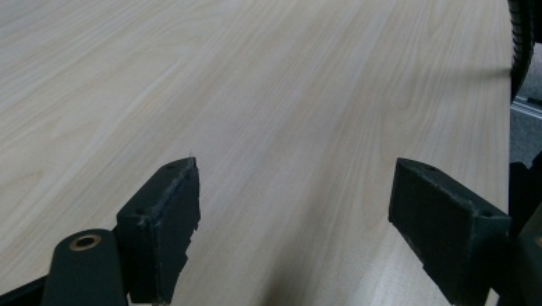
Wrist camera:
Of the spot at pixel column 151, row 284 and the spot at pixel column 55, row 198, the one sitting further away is the spot at pixel column 55, row 198.
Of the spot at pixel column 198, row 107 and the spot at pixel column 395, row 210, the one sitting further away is the spot at pixel column 198, row 107.
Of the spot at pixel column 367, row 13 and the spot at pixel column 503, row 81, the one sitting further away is the spot at pixel column 367, row 13.
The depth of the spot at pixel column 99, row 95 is 19.4 cm.
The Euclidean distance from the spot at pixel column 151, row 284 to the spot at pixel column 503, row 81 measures 27.5 cm.
